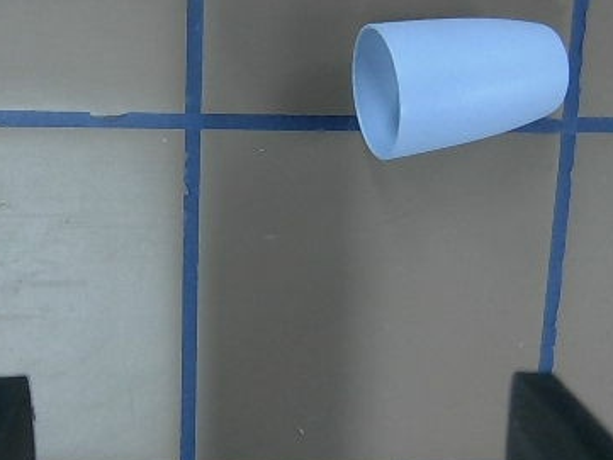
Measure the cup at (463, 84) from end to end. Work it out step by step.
Physical span ≈ 12.0 cm
Opposite edges: (353, 93), (568, 76)
Apparent span = sqrt((568 - 353)^2 + (93 - 76)^2) = 216 px
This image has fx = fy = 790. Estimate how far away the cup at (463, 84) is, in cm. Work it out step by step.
Depth = focal length * physical span / apparent span = 790 * 12.0 / 216 = 43.9 cm
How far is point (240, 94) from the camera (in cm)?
49.1
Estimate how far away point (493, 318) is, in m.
0.523
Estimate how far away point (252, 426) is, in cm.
52.8
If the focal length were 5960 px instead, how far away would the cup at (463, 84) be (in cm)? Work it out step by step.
Depth = focal length * physical span / apparent span = 5960 * 12.0 / 216 = 331.1 cm
